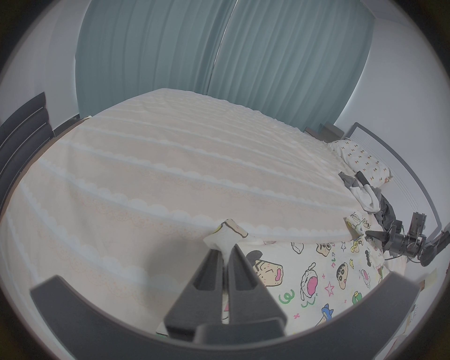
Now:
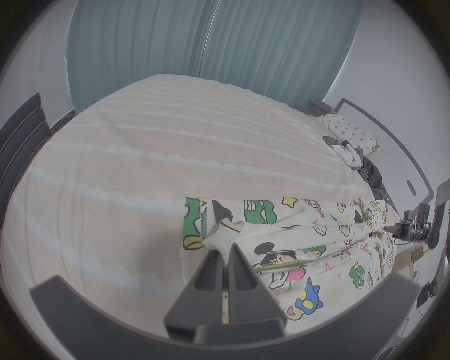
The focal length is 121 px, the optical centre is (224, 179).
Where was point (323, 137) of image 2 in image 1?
[340, 174]
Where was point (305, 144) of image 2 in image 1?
[326, 197]
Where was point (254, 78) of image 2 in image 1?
[265, 98]
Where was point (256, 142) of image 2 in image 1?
[268, 217]
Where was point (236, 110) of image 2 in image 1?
[243, 148]
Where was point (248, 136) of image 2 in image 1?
[257, 205]
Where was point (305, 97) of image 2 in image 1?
[317, 120]
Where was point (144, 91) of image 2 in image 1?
[134, 112]
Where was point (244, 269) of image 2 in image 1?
on the gripper
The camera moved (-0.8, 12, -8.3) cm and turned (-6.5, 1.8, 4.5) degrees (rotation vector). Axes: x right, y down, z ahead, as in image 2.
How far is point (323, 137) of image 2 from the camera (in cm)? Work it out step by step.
Match in image 1: (340, 174)
Lens distortion: too large to triangulate
Estimated depth ≈ 54.5 cm
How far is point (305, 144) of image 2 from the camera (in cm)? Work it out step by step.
Match in image 1: (326, 197)
Lens distortion: too large to triangulate
Estimated depth ≈ 37.8 cm
